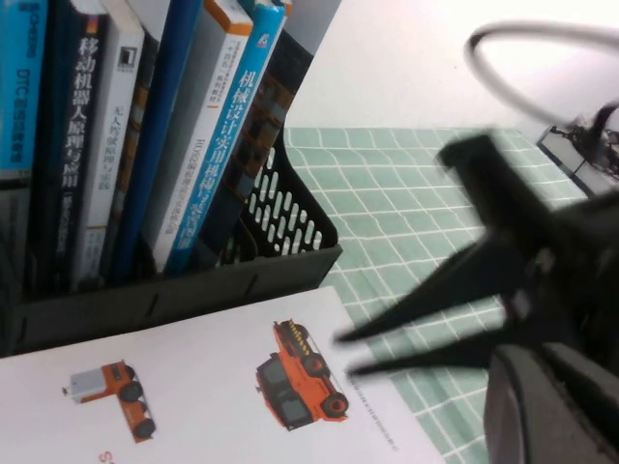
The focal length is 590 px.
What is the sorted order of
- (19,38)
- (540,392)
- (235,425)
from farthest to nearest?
(235,425), (19,38), (540,392)

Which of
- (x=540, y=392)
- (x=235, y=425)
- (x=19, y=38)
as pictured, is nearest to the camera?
(x=540, y=392)

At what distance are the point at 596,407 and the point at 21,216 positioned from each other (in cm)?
33.2

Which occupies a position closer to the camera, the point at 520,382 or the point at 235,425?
the point at 520,382

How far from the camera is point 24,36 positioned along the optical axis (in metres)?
0.264

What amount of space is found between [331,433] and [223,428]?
85mm

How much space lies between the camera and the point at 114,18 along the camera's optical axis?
0.253 m

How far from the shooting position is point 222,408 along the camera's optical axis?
1.335 ft

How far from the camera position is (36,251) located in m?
0.350

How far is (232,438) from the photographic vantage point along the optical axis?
1.295ft

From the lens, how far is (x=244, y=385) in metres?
0.427

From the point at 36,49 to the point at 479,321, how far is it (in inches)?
19.23

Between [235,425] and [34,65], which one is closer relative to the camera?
[34,65]

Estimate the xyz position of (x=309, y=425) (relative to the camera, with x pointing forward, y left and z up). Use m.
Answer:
(0.431, 0.001, -0.138)

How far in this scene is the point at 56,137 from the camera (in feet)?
0.969

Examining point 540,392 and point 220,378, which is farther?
point 220,378

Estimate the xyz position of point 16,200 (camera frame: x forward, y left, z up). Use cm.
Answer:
(33.4, 16.6, 2.0)

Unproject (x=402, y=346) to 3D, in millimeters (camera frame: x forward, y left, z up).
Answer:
(541, -84, -101)

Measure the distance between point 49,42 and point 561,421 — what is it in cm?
26.9

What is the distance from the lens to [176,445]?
0.374 m

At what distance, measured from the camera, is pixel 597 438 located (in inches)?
3.17

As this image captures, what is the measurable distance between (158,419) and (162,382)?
0.027m

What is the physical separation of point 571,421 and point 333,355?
0.405 meters
